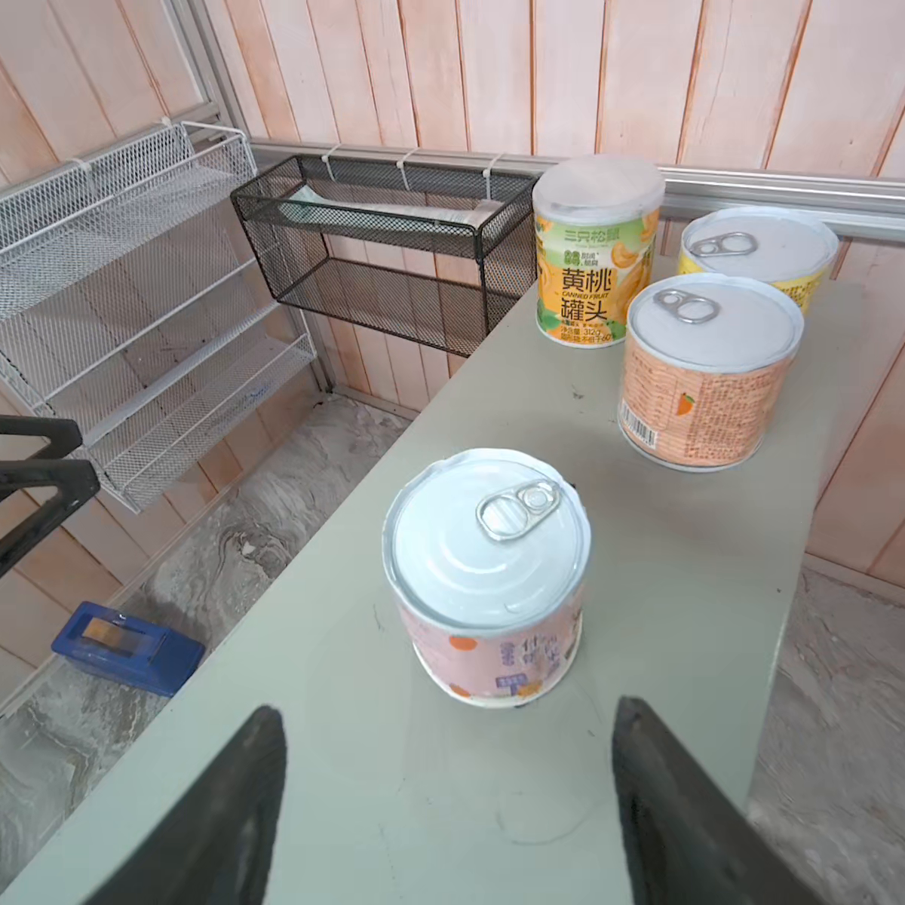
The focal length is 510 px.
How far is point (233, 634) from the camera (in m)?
0.238
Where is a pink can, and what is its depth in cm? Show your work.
Position in the image: (487, 572)
Edge pixels: (384, 566), (580, 587)
Apparent size = √((580 − 384)² + (587 − 566)²) = 197 px
Physical size ≈ 6.7 cm
Depth = focal length × physical size / apparent size = 510 × 6.7 / 197 = 17.3 cm
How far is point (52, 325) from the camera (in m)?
0.598
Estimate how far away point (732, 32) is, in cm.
38.0
